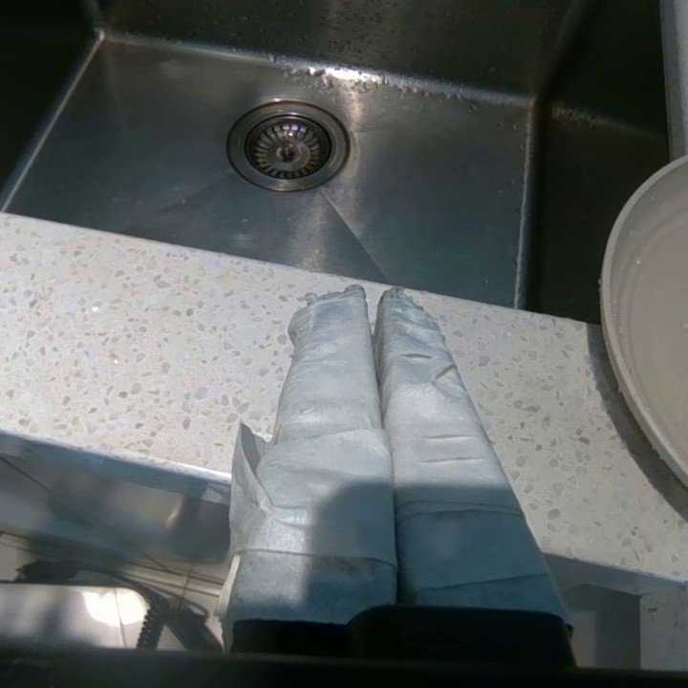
Prompt: Would you mind estimating how wide the drain strainer at (287, 137) is, in metres?
Response: 0.114 m.

